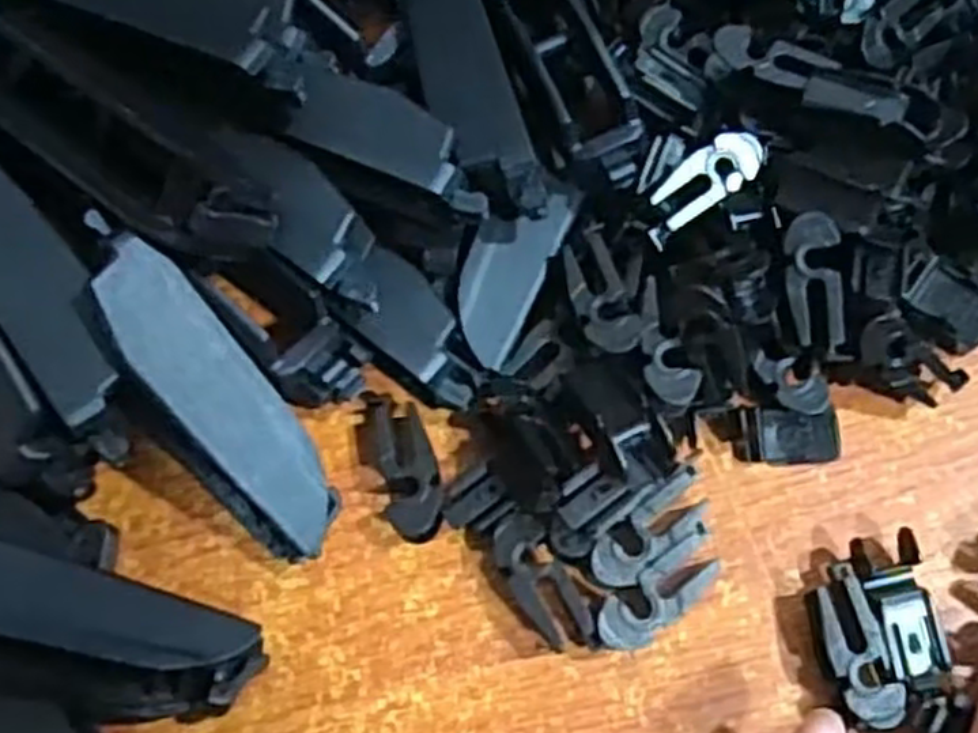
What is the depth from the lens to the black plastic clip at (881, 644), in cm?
19.8
